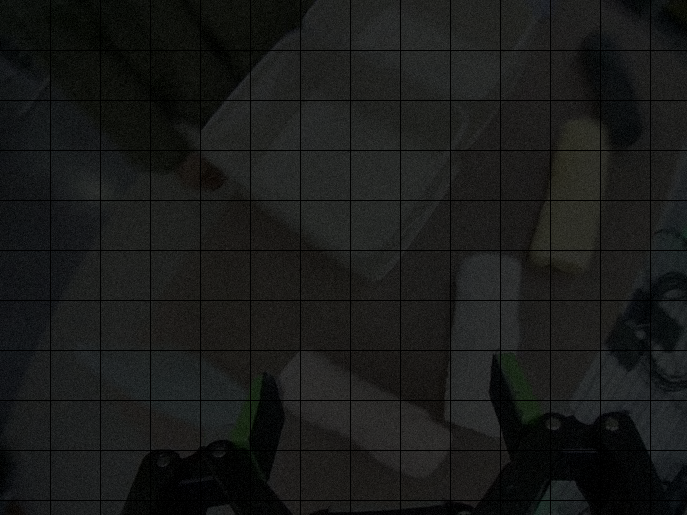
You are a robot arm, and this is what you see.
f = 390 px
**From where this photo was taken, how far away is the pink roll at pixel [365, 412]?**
413mm

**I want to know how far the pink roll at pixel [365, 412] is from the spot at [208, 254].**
308mm

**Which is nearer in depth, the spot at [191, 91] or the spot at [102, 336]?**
The spot at [191, 91]

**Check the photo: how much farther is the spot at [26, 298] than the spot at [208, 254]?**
923mm

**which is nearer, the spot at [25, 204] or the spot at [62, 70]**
The spot at [62, 70]

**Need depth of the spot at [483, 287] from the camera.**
435mm

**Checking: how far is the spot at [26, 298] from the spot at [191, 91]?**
1712mm

